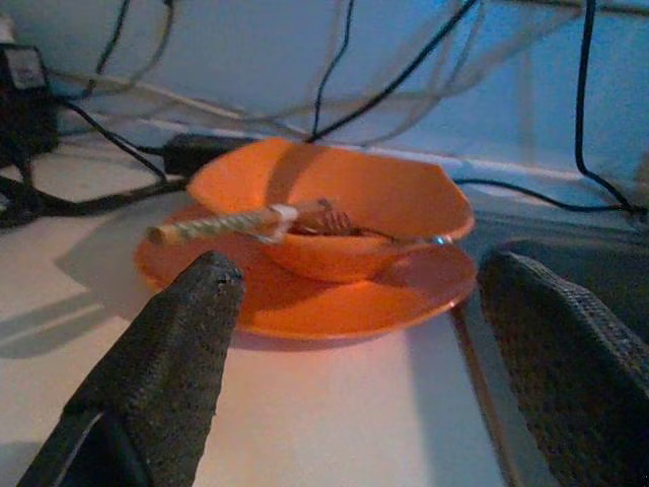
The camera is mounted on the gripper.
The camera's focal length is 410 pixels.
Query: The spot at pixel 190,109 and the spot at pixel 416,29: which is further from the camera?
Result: the spot at pixel 190,109
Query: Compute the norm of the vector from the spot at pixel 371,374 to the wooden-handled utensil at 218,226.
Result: 11.7 cm
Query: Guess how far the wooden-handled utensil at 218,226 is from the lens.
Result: 16.7 cm
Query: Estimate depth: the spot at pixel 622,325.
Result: 6.8 cm
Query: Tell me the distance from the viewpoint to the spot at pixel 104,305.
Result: 24.5 cm
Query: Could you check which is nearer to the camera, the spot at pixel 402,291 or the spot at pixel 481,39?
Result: the spot at pixel 402,291
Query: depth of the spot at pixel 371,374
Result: 22.3 cm
